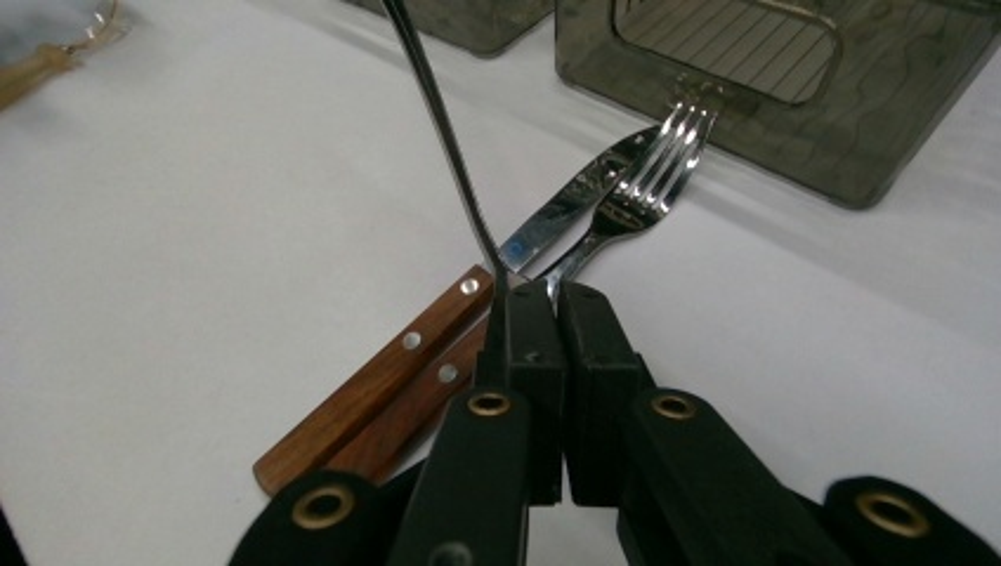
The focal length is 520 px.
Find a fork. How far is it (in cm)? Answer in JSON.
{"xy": [638, 203], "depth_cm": 19.8}
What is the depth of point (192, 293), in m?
0.205
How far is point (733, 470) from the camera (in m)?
0.057
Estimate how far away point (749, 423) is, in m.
0.149
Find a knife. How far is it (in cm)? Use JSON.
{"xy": [343, 416], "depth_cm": 15.6}
